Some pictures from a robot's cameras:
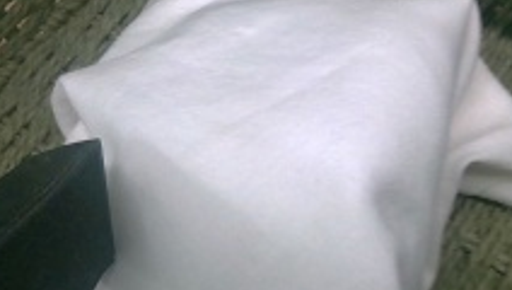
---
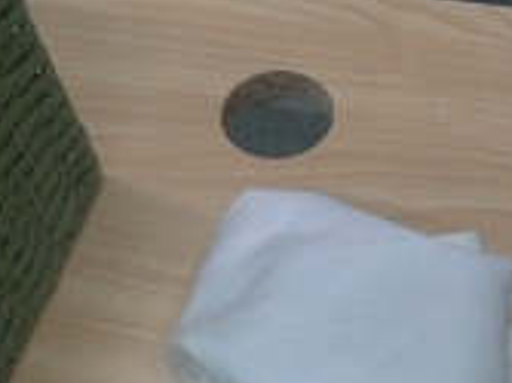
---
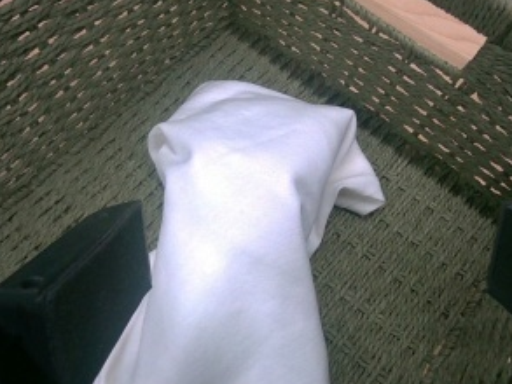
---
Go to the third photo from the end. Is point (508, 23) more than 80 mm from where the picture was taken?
Yes
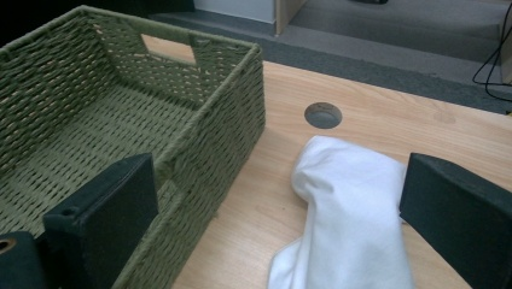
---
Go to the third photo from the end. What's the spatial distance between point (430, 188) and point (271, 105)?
~86 mm
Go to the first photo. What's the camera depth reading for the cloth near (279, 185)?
~93 mm
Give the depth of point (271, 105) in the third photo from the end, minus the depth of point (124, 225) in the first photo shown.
221 mm
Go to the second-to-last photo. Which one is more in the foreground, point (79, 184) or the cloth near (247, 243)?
The cloth near (247, 243)
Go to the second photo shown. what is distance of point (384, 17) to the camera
~326 mm
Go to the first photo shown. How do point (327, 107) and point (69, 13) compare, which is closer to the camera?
Point (327, 107)
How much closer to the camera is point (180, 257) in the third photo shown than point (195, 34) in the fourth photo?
123 mm
